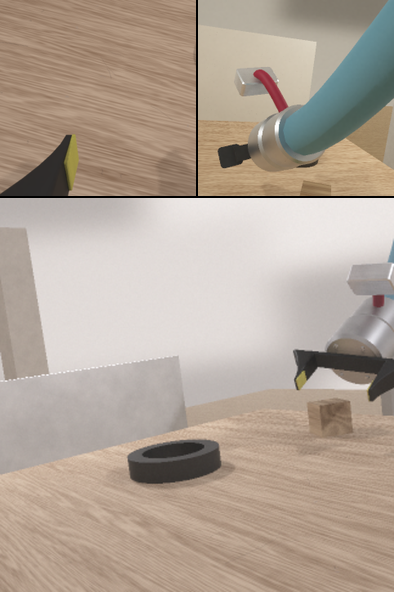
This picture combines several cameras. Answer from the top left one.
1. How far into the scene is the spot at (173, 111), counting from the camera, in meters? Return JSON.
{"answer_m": 0.213}
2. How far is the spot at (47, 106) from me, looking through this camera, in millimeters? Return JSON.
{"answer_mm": 208}
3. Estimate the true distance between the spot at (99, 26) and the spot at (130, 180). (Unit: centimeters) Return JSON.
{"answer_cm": 16.8}
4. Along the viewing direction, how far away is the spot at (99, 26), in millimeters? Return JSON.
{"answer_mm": 266}
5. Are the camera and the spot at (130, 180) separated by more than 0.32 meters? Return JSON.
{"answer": false}
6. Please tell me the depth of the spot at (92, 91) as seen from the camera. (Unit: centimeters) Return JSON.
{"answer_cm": 21.9}
